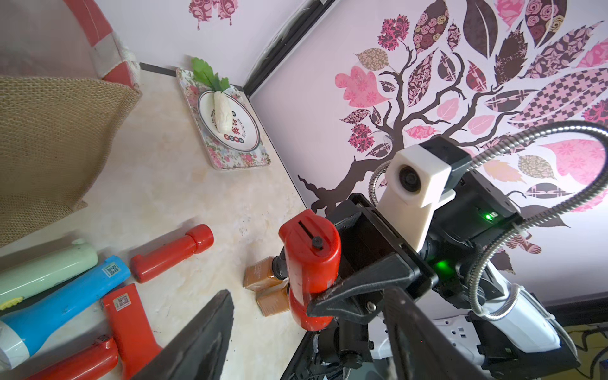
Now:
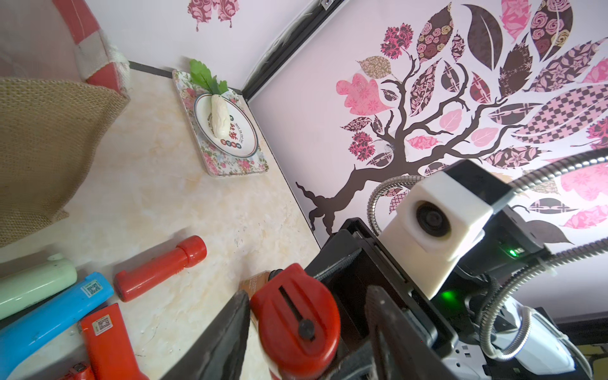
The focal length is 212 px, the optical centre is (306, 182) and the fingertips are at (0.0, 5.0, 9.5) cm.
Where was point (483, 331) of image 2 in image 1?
[471, 291]
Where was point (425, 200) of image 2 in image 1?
[403, 164]
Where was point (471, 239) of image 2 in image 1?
[438, 191]
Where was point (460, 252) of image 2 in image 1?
[431, 201]
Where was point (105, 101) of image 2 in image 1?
[120, 96]
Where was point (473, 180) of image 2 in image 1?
[440, 149]
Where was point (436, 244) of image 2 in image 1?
[413, 197]
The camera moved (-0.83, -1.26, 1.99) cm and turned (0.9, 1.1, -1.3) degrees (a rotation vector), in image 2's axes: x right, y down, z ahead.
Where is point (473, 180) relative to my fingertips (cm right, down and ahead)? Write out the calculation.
In image 1: (440, 149)
Lens distortion: small
Without the rotation = (440, 149) rotated by (-0.9, -1.1, 1.3) degrees = (435, 156)
Shift in x = 435 - 473 = -38 px
Pixels from centre = 435 - 306 = 129 px
Depth = (focal length × move right - pixels from centre × move ahead) / shift = (212 × (-0.83) - 129 × 1.99) / (-38) = (-175.96 - 256.71) / (-38) = -432.67 / (-38) = 11.4 cm
Right of the camera = (x - centre x) × depth / focal length = (473 - 306) × 11.4 / 212 = 9.0 cm
Down from the camera = (y - centre y) × depth / focal length = (180 - 182) × 11.4 / 212 = -0.1 cm
From the fingertips = (right, down, depth) - fingertips = (9.0, -0.1, 11.4) - (0.0, 5.0, 9.5) = (9.0, -5.1, 1.9) cm
Between the fingers? no
